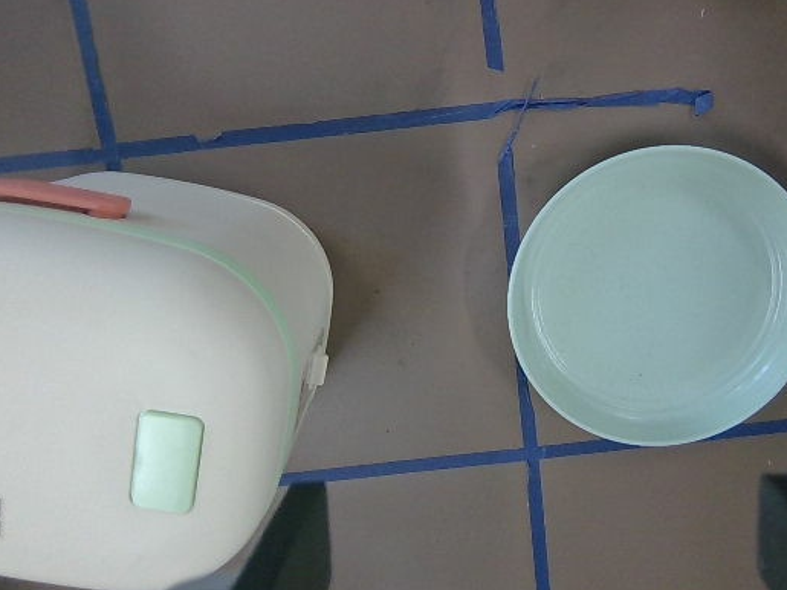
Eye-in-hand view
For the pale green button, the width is 2.6 cm.
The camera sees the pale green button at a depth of 28.7 cm.
